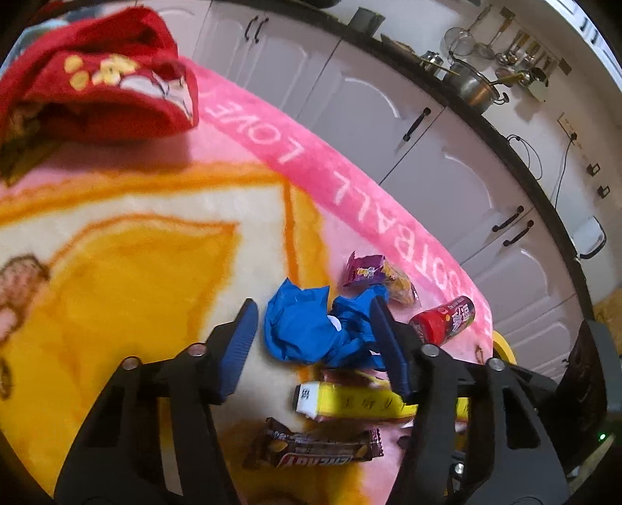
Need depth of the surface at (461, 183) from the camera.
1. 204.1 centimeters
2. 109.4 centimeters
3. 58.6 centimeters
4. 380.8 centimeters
3
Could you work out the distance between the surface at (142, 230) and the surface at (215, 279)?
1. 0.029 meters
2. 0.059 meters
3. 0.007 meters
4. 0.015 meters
2
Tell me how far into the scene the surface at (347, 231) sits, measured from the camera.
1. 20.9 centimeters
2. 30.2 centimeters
1
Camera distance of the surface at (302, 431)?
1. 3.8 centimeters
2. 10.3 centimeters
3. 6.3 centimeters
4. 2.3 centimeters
2
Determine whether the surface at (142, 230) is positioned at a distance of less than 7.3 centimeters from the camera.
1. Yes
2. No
2
